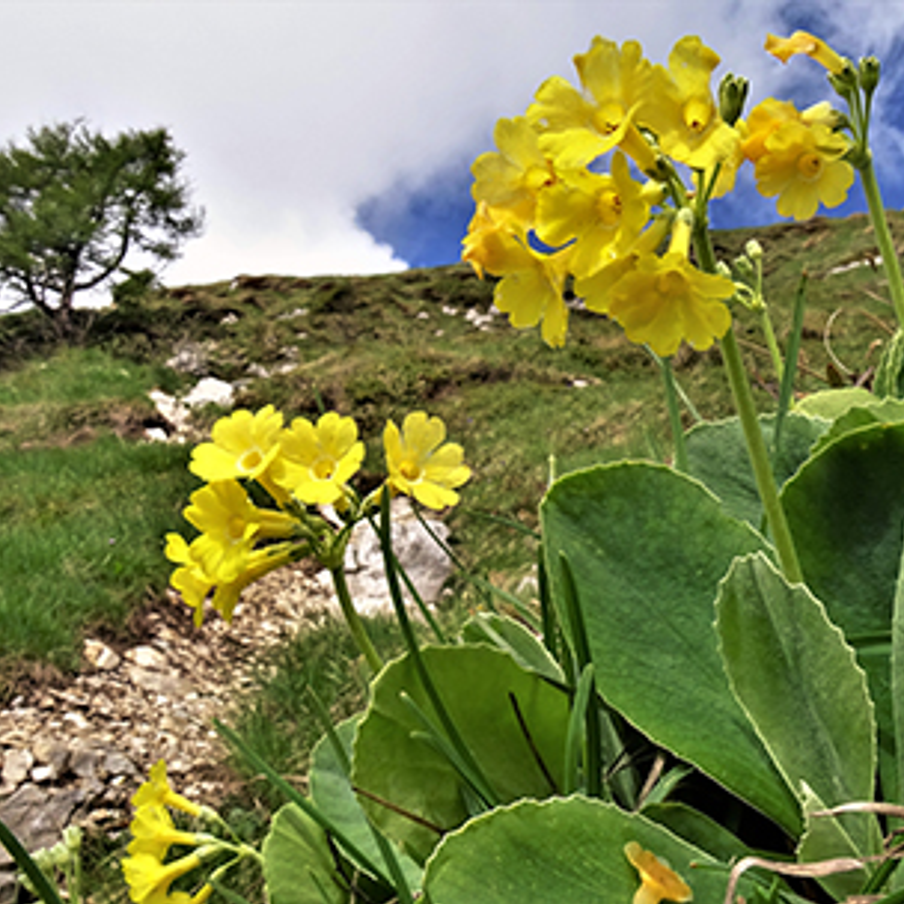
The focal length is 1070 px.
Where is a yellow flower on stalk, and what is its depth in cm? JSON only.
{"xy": [521, 275], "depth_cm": 20.5}
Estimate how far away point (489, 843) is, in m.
0.176
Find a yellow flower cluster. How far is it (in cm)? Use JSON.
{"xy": [640, 188], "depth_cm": 17.9}
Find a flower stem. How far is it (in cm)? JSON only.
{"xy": [750, 426], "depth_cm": 18.6}
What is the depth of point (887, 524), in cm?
22.9
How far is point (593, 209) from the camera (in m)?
0.182
